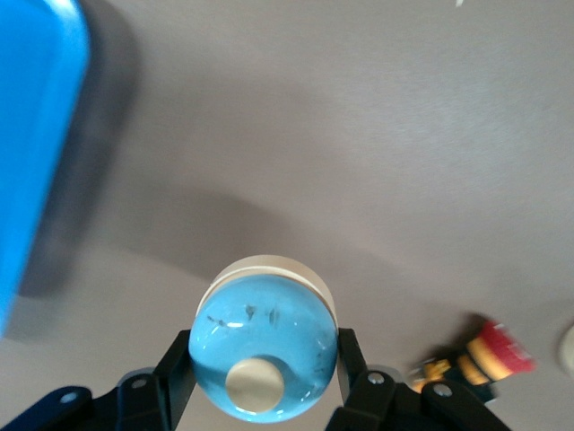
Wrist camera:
The point at (204, 132) is at a depth of 222 millimeters.
The point at (472, 76) is at a depth of 206 millimeters.
The point at (18, 99) is at a depth of 217 millimeters.
The point at (399, 356) is at a depth of 267 millimeters.
The point at (306, 353) is at a depth of 123 millimeters.
The point at (320, 265) is at a depth of 247 millimeters.
The camera is separated from the point at (143, 325) by 269 millimeters.
